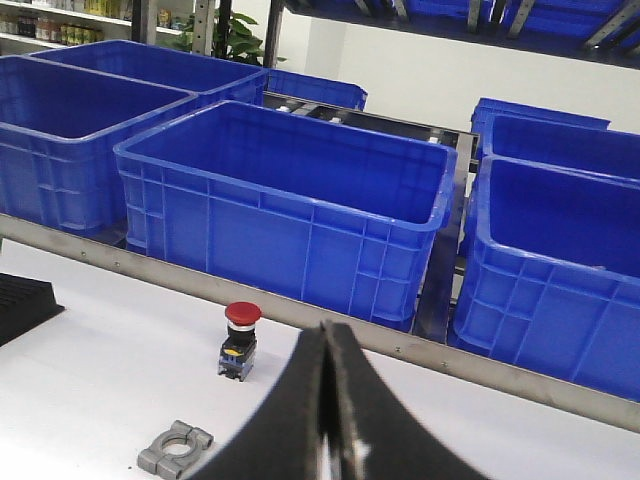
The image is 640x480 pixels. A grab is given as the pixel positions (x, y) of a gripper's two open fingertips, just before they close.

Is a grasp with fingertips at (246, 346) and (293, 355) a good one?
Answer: No

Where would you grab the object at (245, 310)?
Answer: [[212, 333], [267, 338]]

